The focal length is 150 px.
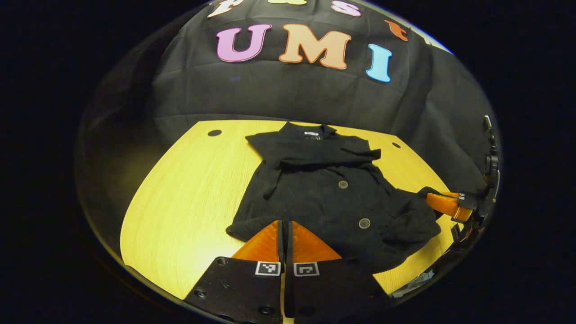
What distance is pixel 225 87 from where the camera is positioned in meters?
0.585

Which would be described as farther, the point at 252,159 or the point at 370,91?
the point at 370,91

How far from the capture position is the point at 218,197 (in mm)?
241

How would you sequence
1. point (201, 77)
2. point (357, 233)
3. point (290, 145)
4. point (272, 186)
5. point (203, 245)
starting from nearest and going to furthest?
point (203, 245) < point (357, 233) < point (272, 186) < point (290, 145) < point (201, 77)

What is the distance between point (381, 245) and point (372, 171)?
213 mm

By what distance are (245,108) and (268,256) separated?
73.3 cm

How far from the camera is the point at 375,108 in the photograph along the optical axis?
59.9 centimetres

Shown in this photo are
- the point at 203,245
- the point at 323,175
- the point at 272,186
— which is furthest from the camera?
the point at 323,175

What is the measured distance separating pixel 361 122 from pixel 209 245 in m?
0.829

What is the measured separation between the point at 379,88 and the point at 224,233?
87.8 cm

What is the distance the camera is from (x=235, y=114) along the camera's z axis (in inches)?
26.61

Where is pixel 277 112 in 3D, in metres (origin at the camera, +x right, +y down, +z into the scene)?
(-0.052, -0.295, 0.686)

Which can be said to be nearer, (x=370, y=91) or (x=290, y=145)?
(x=290, y=145)

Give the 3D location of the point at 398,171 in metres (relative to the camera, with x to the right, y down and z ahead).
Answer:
(0.355, 0.028, 0.361)

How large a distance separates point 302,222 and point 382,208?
0.174 metres

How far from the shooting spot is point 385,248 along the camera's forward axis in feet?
0.534

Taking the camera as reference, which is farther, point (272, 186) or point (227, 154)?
point (227, 154)

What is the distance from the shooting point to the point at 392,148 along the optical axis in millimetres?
493

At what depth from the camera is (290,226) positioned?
12.3cm

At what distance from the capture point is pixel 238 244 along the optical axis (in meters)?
0.175

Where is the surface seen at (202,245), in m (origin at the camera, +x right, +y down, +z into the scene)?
(-0.134, 0.147, 0.158)

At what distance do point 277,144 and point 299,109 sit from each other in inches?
16.12

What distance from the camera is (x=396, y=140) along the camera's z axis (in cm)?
58.9
